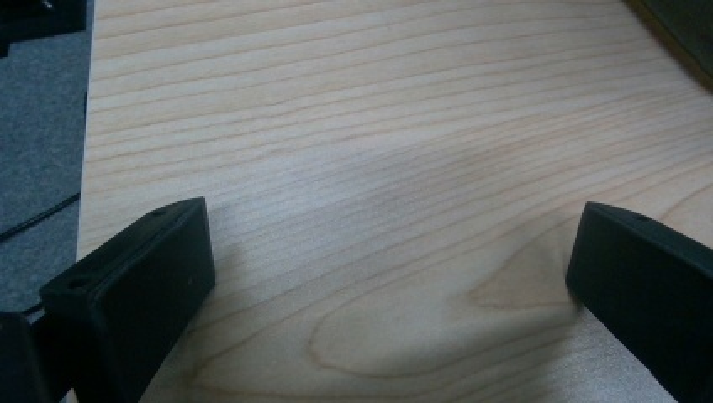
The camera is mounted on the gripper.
Input: Which of the spot at pixel (x=517, y=284) and the spot at pixel (x=61, y=108) is at the front, depth-wise?
A. the spot at pixel (x=517, y=284)
B. the spot at pixel (x=61, y=108)
Output: A
Input: Which of the spot at pixel (x=648, y=383) and the spot at pixel (x=185, y=116) is at the front, depth-wise?
A. the spot at pixel (x=185, y=116)
B. the spot at pixel (x=648, y=383)
Output: B
Input: Which of the spot at pixel (x=298, y=51) and the spot at pixel (x=261, y=230) is at the front, depth-wise?
A. the spot at pixel (x=298, y=51)
B. the spot at pixel (x=261, y=230)
Output: B
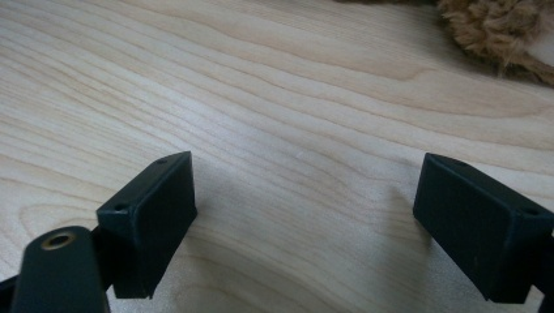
Input: Which of the spot at pixel (x=33, y=47) and the spot at pixel (x=322, y=221) is at the front, depth-wise?
A. the spot at pixel (x=33, y=47)
B. the spot at pixel (x=322, y=221)
Output: B
Input: Which of the spot at pixel (x=272, y=140) and the spot at pixel (x=288, y=44) is at the front, depth-wise?
A. the spot at pixel (x=272, y=140)
B. the spot at pixel (x=288, y=44)
Output: A
